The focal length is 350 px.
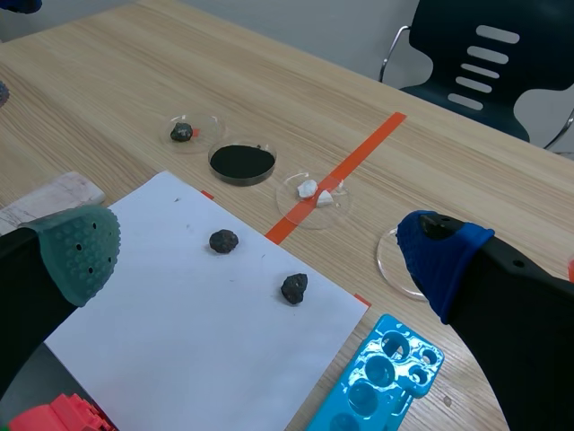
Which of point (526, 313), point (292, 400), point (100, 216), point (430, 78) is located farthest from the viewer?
point (430, 78)

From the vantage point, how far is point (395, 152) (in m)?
0.494

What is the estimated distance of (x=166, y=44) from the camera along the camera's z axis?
0.665 m

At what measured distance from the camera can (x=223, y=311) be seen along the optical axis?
33.1 cm

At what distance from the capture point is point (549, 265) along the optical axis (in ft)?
1.256

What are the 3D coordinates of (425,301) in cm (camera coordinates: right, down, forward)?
(13.2, 8.7, 34.8)

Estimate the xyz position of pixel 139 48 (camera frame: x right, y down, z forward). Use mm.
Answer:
(-286, -310, 649)

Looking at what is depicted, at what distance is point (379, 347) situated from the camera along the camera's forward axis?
9.57 inches

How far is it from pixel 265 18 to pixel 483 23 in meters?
0.679

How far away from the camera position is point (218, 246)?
36.4 cm

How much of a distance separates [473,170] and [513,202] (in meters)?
0.066

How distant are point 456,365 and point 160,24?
30.98 inches

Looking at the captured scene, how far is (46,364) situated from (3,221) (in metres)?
0.173

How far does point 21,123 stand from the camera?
1.621ft

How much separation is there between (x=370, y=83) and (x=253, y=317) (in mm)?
462

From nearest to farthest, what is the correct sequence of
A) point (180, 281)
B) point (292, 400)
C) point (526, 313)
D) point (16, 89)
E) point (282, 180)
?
point (526, 313) → point (292, 400) → point (180, 281) → point (282, 180) → point (16, 89)

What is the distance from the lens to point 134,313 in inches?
12.80

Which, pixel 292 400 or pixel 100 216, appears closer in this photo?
pixel 100 216

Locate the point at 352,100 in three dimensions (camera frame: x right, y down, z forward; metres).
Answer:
(0.099, -0.186, 0.573)

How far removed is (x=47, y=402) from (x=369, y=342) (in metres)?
0.260

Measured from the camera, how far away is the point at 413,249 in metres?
0.109

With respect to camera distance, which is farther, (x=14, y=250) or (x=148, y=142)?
(x=148, y=142)
